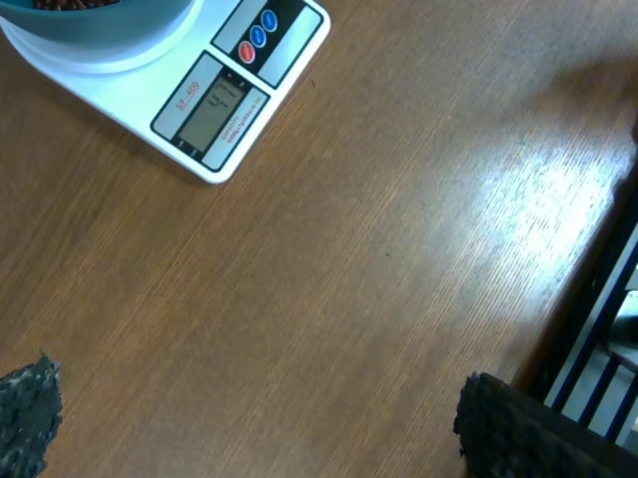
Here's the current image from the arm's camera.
(1) Need the left-right offset of the white scale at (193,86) wrt the fingertips. Measure in millimeters.
Solution: 50 mm left, approximately.
(2) In the direction the gripper is pointing, how far off is the white scale (millimeters)?
Solution: 240 mm.
(3) In the gripper's frame of reference, is the white scale up or down from the jaws' axis, and how much (millimeters)?
Solution: Offset is 36 mm up.
